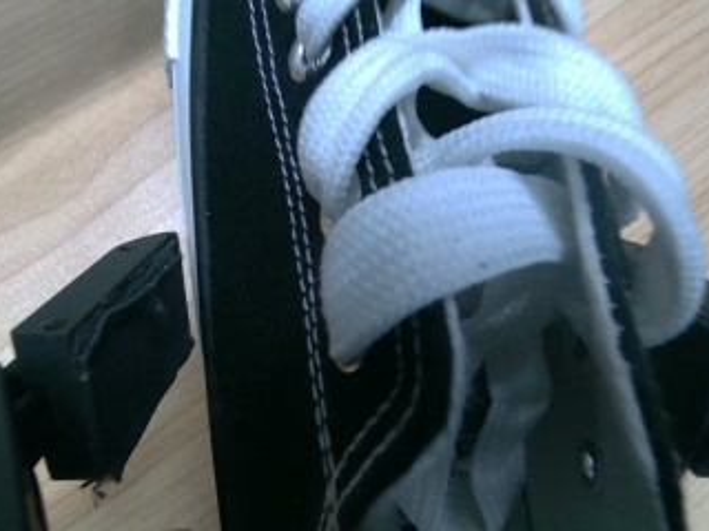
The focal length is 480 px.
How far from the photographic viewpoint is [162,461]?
0.117 meters

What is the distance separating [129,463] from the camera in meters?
0.116

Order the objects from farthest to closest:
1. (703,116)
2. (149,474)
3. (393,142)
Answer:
(703,116) → (149,474) → (393,142)

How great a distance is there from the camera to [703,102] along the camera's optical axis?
0.140 m

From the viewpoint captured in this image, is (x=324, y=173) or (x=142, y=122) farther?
(x=142, y=122)

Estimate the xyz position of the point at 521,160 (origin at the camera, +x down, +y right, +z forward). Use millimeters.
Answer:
(-12, 19, 54)

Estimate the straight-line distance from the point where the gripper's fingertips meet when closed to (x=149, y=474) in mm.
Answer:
78

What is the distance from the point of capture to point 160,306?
0.277 feet

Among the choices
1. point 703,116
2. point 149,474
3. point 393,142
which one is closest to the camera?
point 393,142

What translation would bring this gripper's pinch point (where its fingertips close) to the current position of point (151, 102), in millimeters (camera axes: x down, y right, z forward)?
(-38, -56, 16)

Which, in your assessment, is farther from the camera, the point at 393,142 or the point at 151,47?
the point at 151,47

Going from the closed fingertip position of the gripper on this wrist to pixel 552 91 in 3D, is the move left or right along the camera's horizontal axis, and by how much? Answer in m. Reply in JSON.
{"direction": "right", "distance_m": 0.019}

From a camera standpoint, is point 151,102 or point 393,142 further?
point 151,102

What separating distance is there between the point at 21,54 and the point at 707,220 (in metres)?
0.192

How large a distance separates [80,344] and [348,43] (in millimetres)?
56

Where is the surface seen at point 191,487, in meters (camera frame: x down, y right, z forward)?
(0.055, -0.040, 0.118)

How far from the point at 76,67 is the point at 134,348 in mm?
88

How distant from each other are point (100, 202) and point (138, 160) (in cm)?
1.4

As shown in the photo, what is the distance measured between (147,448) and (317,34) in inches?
4.04

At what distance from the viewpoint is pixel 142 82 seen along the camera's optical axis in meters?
0.124

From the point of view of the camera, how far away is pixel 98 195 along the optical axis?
121mm

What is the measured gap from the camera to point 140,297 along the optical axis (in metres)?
0.079

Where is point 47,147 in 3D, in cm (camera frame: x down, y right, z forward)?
(-3.0, -7.8, 12.1)

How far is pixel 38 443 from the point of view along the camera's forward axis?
63 mm

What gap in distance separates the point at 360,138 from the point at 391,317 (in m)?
0.020

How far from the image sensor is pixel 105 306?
2.81 inches

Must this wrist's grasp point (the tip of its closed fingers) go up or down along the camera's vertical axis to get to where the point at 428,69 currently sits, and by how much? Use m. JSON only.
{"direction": "up", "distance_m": 0.018}
